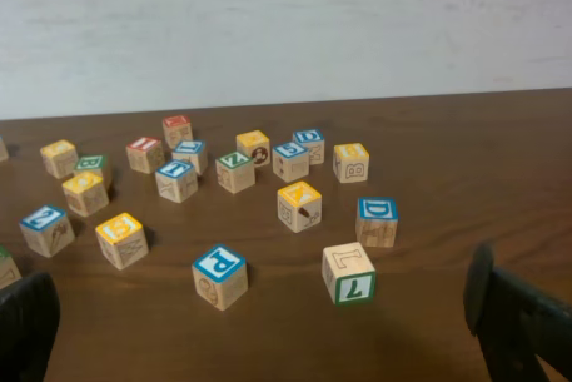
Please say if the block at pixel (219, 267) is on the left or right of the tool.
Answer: left
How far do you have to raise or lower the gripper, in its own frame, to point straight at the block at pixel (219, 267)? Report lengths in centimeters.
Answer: 12.3 cm down
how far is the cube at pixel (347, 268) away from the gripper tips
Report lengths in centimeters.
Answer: roughly 21.0 cm
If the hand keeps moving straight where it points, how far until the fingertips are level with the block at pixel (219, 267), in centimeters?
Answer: roughly 16.4 cm
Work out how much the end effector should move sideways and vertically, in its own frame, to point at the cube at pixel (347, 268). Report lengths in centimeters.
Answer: 6.2 cm right and 12.0 cm down
